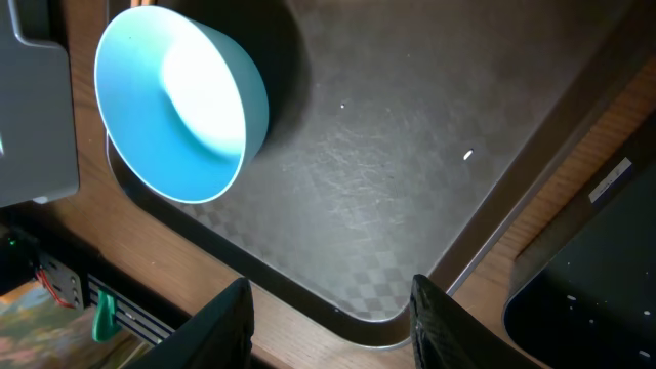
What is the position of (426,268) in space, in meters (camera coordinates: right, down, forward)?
(0.070, 0.058, 0.228)

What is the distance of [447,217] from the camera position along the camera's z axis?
20.8cm

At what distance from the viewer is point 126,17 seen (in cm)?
18.3

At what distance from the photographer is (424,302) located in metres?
0.08

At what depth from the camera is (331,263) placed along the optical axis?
259 mm

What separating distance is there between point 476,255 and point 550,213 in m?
0.05

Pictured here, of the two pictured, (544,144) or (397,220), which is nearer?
(544,144)

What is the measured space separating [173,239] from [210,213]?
0.07m

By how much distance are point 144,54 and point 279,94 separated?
0.10m

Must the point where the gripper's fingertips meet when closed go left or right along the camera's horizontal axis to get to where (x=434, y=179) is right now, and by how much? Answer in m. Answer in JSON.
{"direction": "right", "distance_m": 0.067}

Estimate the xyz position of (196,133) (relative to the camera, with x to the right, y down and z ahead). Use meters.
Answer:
(-0.101, -0.039, 0.261)

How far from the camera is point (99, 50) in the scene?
199mm

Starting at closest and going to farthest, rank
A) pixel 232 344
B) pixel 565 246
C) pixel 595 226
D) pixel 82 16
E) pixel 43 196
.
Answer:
pixel 232 344, pixel 565 246, pixel 595 226, pixel 82 16, pixel 43 196

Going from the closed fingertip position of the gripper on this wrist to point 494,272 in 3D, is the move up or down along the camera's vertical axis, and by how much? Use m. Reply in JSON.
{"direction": "down", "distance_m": 0.022}

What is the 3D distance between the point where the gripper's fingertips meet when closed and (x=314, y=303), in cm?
19.8

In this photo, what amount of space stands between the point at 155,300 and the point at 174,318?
3.6 centimetres

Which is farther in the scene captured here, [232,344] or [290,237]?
[290,237]

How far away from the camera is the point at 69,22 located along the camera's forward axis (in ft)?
0.89

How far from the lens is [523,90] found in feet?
0.55

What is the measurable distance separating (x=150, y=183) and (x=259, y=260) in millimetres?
111

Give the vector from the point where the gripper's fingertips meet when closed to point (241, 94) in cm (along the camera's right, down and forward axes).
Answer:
(-4.5, -8.3, 8.6)

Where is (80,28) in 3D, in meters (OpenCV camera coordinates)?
(-0.201, -0.127, 0.270)

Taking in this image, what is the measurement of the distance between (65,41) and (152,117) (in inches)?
4.85

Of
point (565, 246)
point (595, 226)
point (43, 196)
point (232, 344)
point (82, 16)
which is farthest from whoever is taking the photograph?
point (43, 196)

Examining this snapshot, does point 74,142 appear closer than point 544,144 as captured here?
No

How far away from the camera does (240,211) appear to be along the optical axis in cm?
27.6

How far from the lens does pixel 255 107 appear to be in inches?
7.86
